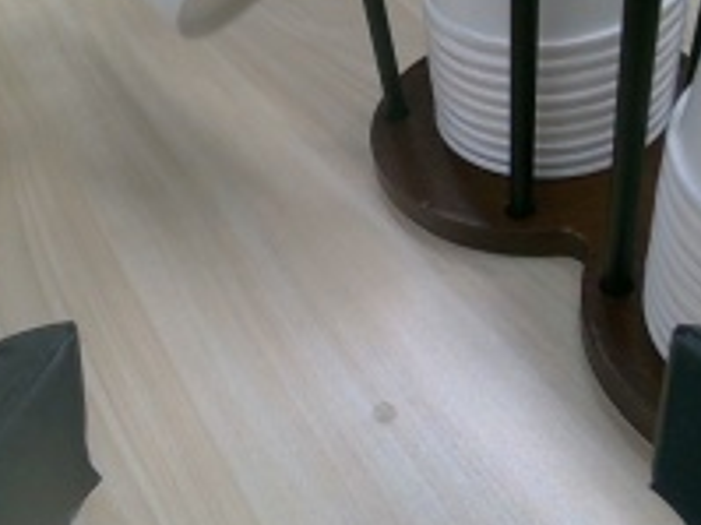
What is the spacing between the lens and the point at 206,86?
0.33 m

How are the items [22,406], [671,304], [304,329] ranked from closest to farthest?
1. [22,406]
2. [671,304]
3. [304,329]

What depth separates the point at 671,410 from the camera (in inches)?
3.68

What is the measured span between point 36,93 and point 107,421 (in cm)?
19.9

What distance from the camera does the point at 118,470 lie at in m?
0.20

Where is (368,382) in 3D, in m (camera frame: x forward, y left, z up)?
(0.210, -0.004, -0.033)

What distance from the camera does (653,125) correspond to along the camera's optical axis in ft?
0.75

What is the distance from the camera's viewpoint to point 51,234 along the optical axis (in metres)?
0.28

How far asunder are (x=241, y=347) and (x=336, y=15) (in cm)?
18.0

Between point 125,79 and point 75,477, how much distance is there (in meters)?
0.29

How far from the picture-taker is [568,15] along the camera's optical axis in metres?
0.20

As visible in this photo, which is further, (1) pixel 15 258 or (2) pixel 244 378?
(1) pixel 15 258

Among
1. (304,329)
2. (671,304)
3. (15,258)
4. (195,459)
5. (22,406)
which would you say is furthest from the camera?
(15,258)

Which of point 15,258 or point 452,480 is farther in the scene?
point 15,258

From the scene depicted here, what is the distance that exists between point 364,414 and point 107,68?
23.1 centimetres

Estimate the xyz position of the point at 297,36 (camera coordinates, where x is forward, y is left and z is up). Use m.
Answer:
(0.339, 0.024, 0.097)

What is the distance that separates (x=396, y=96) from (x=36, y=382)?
0.656ft

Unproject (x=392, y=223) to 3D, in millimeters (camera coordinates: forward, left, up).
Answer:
(250, -13, 12)

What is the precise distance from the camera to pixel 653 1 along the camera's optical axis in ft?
0.46

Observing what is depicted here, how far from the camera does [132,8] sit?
38.9cm

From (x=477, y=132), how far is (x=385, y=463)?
0.333ft

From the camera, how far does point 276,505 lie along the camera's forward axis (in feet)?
0.62

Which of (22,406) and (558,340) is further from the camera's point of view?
(558,340)
